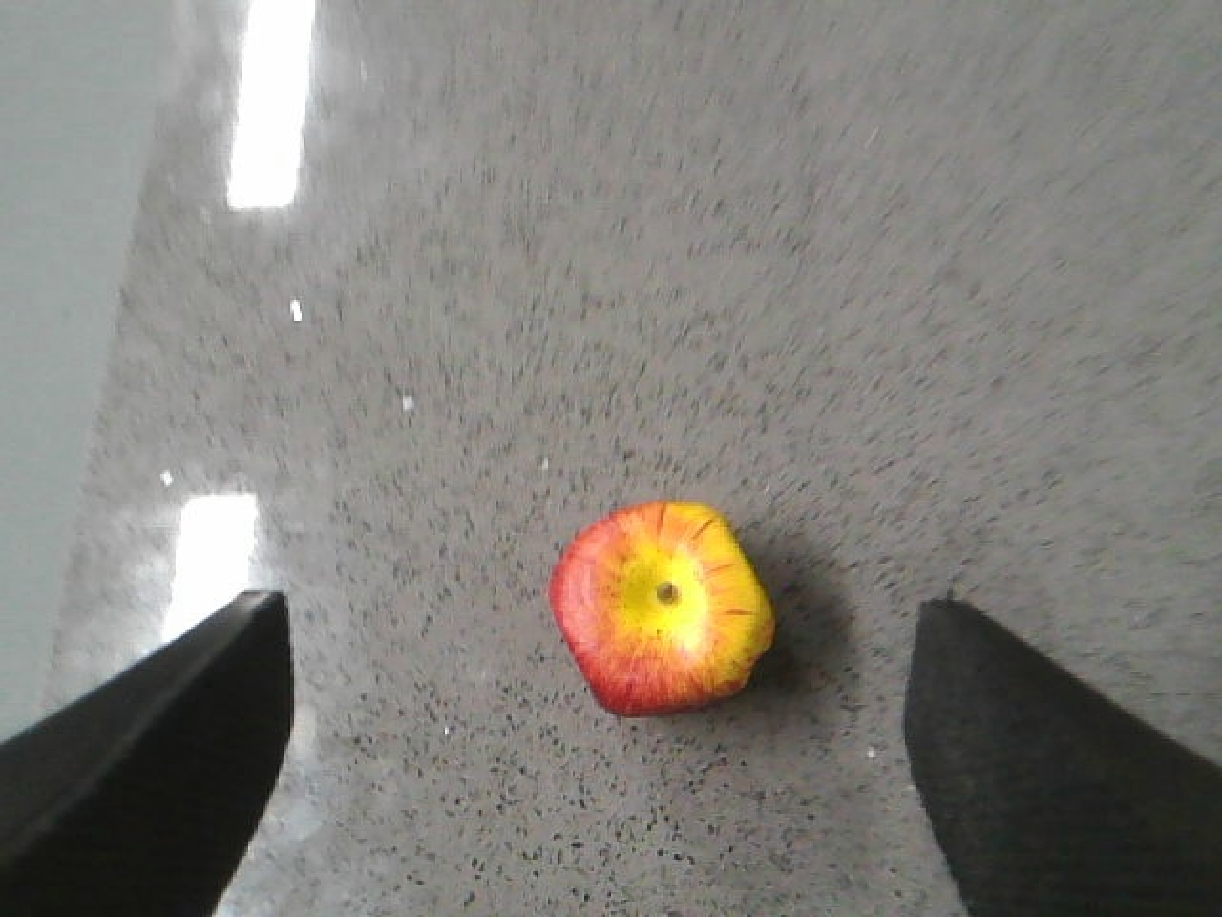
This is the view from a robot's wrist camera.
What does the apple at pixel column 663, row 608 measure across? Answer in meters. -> 0.057
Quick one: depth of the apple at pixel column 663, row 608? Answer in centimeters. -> 27.3
